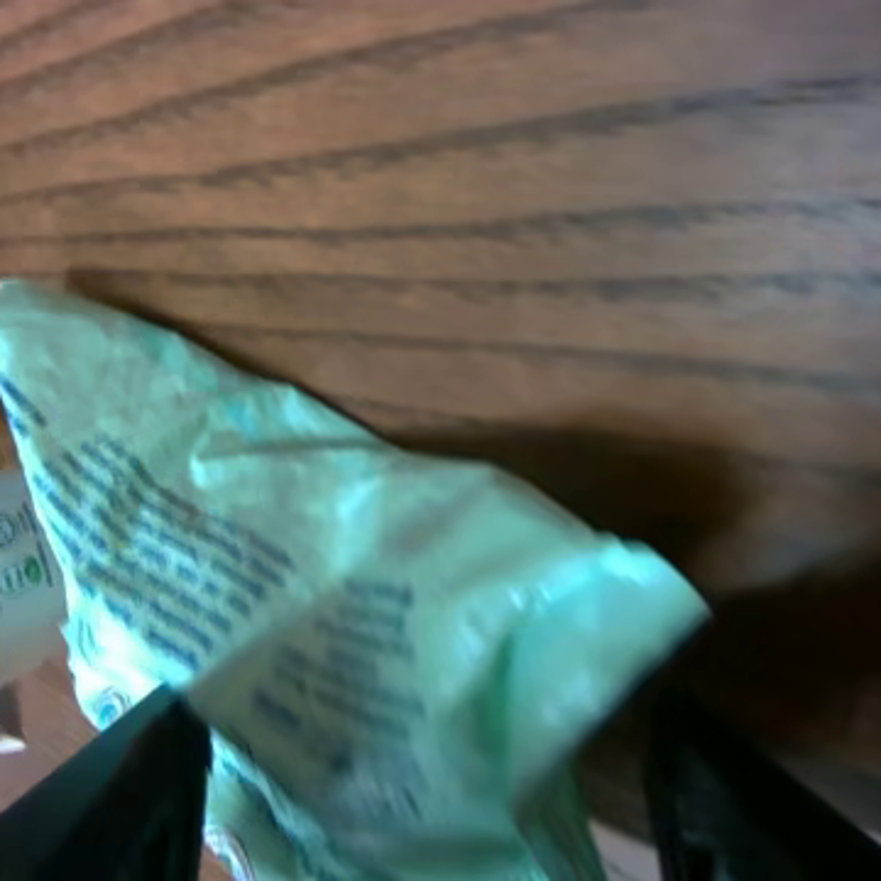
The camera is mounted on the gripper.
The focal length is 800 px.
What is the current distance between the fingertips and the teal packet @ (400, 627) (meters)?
The fingertips are 0.018 meters from the teal packet @ (400, 627).
